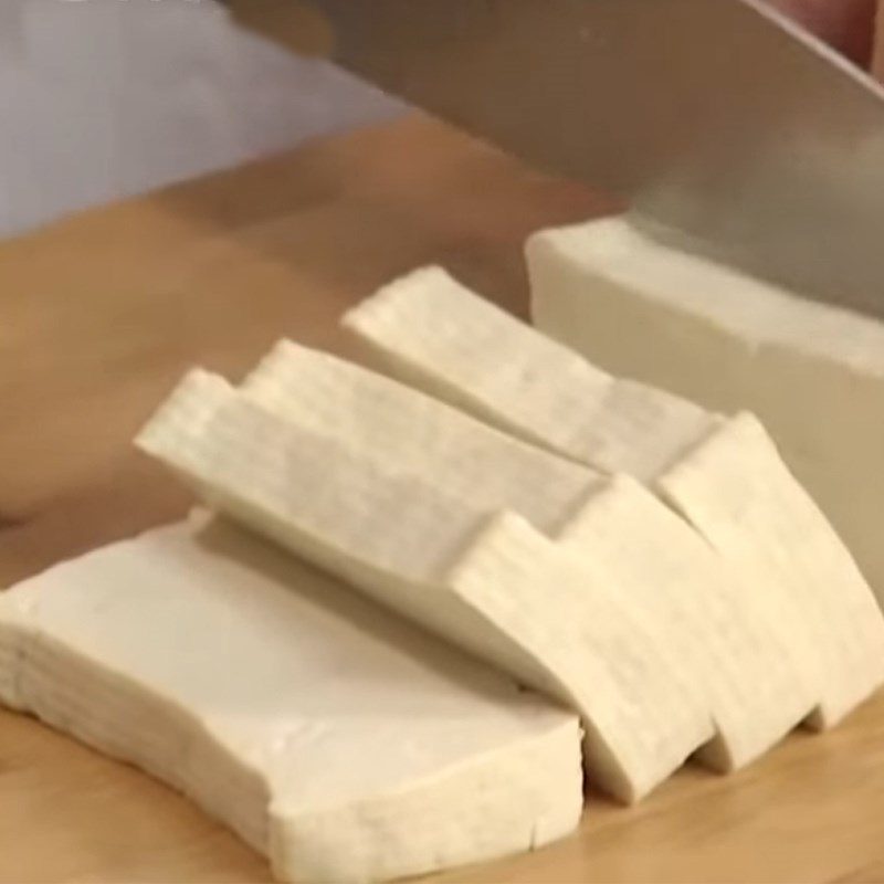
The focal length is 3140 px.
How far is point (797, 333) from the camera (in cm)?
44.4
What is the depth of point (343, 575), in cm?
42.6
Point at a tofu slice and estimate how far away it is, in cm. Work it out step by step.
Position in the image: (448, 576)
Edge pixels: (169, 403), (713, 735)
Size in the image = √((713 − 169)² + (735 − 403)²) = 637 px
Physical size ≈ 8.3 cm
Depth = focal length × physical size ÷ size in the image = 3140 × 8.3 ÷ 637 = 40.9 cm
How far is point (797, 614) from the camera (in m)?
0.420
